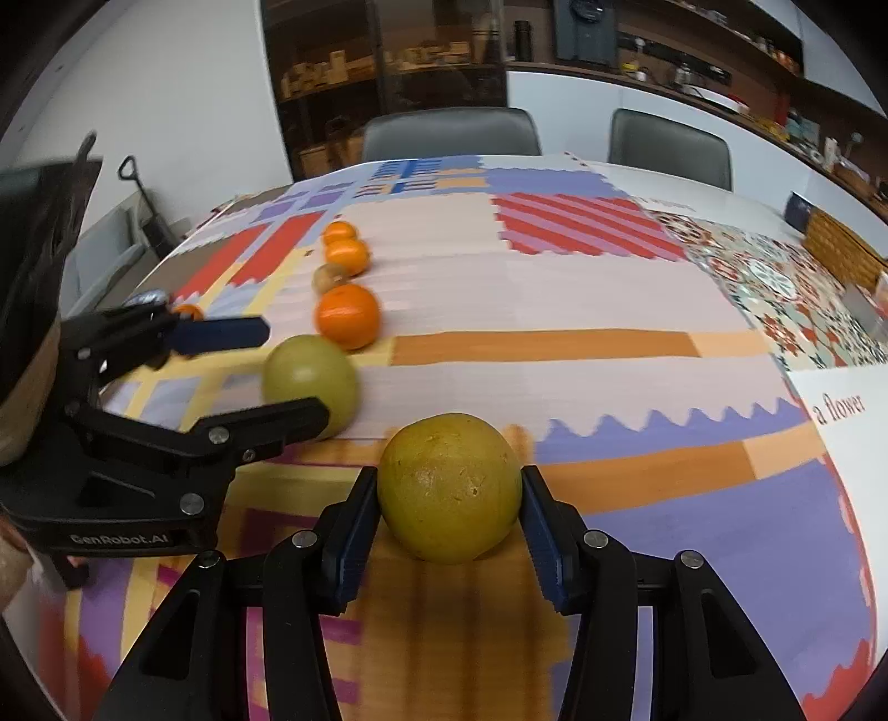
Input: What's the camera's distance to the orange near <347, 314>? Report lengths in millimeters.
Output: 178 mm.
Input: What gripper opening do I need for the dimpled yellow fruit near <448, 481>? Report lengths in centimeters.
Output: 4.6 cm.
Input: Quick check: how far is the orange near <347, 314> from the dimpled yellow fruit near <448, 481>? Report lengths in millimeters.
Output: 119 mm.
